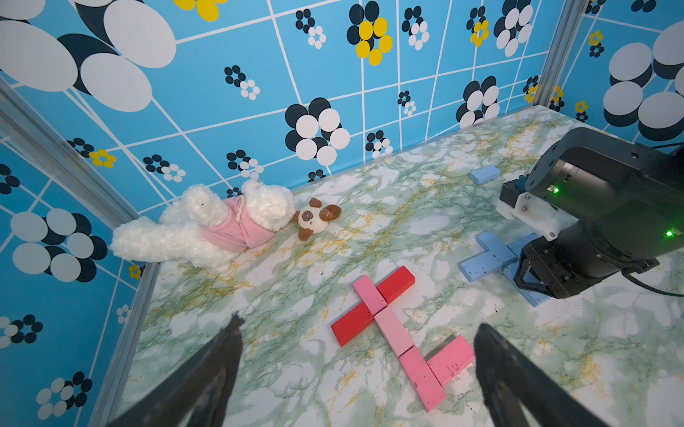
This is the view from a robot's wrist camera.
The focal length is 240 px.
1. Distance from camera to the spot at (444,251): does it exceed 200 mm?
yes
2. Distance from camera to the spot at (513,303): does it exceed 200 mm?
yes
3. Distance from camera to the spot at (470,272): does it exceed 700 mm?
no
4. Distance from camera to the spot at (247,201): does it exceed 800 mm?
no
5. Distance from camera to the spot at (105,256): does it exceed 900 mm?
no
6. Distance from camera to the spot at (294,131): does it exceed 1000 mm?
no
